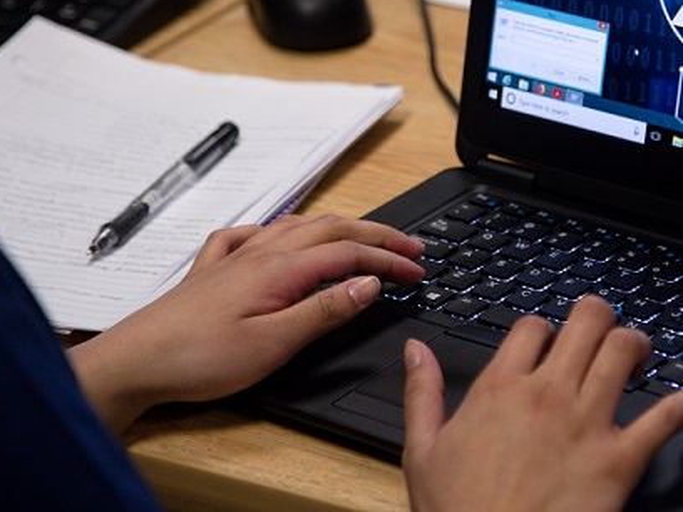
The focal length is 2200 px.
Question: Can you estimate how long the laptop key located at (x=449, y=230) is, in cm?
Answer: 3 cm

Question: Which object has the greater depth, the lined paper or the spacebar key located at (x=477, y=335)?
[A] the lined paper [B] the spacebar key
Answer: A

Question: 2.7 cm of clearance, enough for the ballpoint pen?
[A] No [B] Yes
Answer: B

Question: Of the laptop key located at (x=449, y=230) and the black computer mouse, which is a longer way from the camera?
[A] the black computer mouse [B] the laptop key
Answer: A

